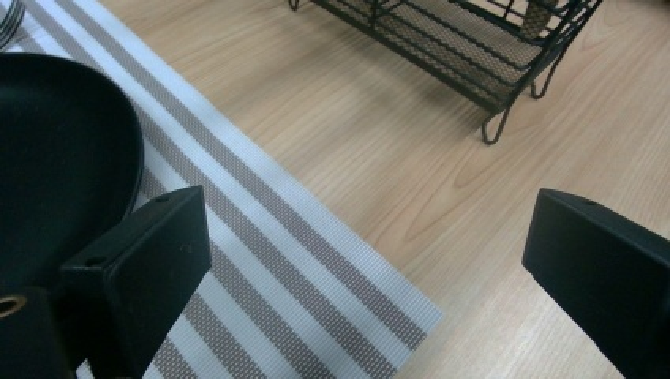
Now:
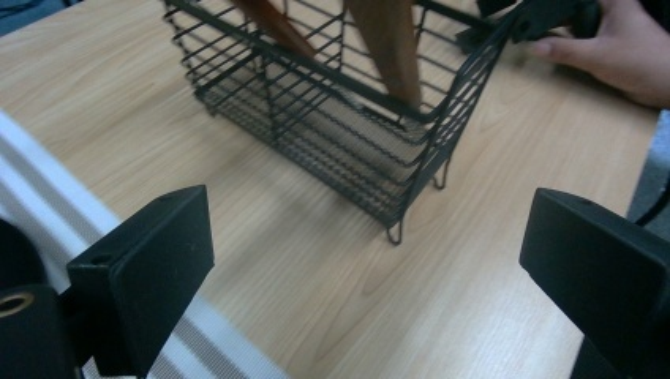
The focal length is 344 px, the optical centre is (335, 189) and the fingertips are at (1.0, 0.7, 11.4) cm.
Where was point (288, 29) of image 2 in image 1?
out of view
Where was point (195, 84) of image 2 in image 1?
out of view
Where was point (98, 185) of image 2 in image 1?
[179, 61]
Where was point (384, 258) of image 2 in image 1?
[477, 155]
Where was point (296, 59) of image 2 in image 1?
out of view
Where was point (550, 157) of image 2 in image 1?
[662, 80]
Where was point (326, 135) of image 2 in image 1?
[423, 27]
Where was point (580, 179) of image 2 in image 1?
out of view
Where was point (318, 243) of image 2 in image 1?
[406, 135]
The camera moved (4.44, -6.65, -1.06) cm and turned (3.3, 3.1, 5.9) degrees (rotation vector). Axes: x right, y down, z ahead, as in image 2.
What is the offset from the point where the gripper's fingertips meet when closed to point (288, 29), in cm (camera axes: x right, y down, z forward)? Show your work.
In image 1: out of view, so can't triangulate
Estimated depth ~ 15.1 cm
Right of the camera = (x - centre x) * depth / focal length = (288 - 335) * 15.1 / 344 = -2.1 cm
Down from the camera = (y - centre y) * depth / focal length = (29 - 189) * 15.1 / 344 = -7.0 cm
Offset = (right, down, depth) - fingertips = (-2.1, -7.0, 15.1) - (1.0, 0.7, 11.4) = (-3.1, -7.7, 3.7) cm
Would closing now pinch that exact spot? no
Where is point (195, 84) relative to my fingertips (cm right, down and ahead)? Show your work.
In image 1: out of view, so can't triangulate
Estimated depth ~ 28.9 cm
Right of the camera = (x - centre x) * depth / focal length = (195 - 335) * 28.9 / 344 = -11.8 cm
Down from the camera = (y - centre y) * depth / focal length = (84 - 189) * 28.9 / 344 = -8.8 cm
Offset = (right, down, depth) - fingertips = (-11.8, -8.8, 28.9) - (1.0, 0.7, 11.4) = (-12.8, -9.5, 17.5) cm
Would closing now pinch that exact spot? no
